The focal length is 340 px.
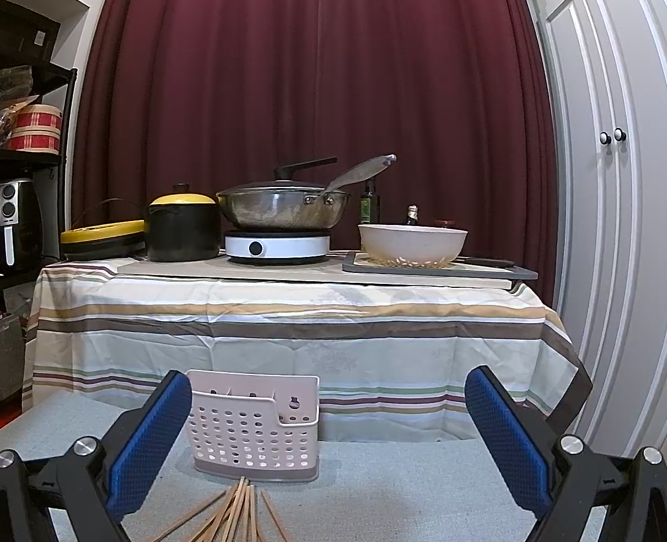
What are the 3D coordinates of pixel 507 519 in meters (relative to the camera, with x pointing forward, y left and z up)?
(0.304, -0.226, -0.316)

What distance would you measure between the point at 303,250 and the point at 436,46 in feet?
2.787

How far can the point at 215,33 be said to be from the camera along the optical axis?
0.996m

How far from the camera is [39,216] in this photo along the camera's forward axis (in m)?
0.818

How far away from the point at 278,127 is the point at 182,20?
0.640m

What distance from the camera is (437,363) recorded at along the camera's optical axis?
567 mm

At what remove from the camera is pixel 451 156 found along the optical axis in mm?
1012

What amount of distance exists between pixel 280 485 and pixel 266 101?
1.094m

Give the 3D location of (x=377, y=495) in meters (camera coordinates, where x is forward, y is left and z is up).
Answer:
(0.381, -0.061, -0.301)

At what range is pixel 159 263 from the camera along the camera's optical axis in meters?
0.762

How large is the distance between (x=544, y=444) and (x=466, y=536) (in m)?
0.368

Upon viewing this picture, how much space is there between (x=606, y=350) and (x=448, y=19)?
1.180 meters

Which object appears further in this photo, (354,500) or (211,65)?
(211,65)

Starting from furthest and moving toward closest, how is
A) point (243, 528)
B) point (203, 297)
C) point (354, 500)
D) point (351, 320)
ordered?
point (203, 297) > point (351, 320) > point (354, 500) > point (243, 528)

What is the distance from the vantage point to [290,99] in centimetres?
104.6

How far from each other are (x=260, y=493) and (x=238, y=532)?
7.8 centimetres

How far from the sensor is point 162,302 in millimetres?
607

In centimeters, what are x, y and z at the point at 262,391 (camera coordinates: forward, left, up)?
(44.7, 10.0, -16.9)

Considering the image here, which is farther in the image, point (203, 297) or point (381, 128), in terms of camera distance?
point (381, 128)

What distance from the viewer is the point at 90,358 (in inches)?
24.60

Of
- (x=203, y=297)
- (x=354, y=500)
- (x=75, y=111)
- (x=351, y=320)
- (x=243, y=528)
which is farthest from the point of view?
(x=75, y=111)

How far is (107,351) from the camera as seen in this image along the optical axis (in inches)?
24.91
